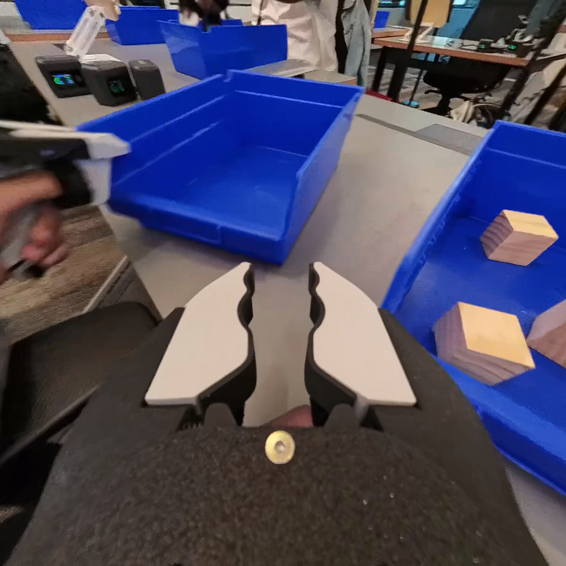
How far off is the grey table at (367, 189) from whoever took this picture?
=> Looking through the camera, the grey table at (367, 189) is about 0.356 metres away.
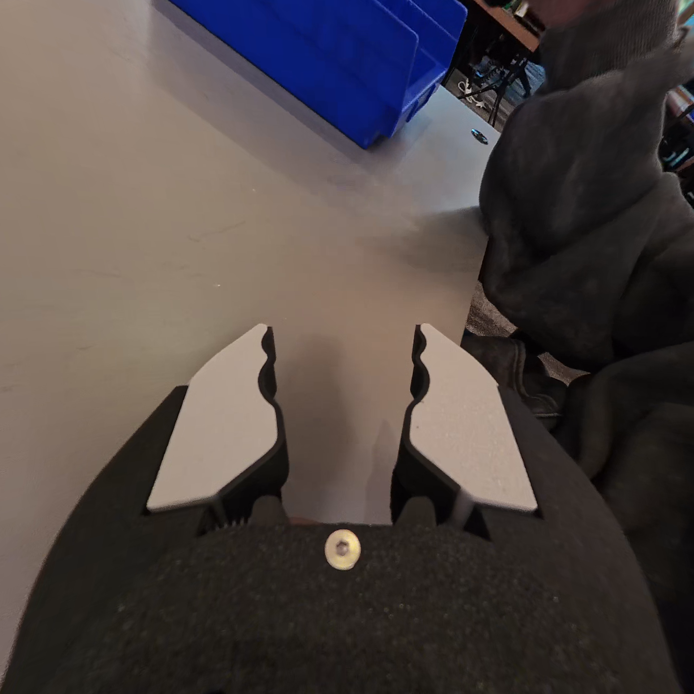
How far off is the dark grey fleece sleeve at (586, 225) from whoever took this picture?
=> Looking through the camera, the dark grey fleece sleeve at (586, 225) is about 0.283 metres away.
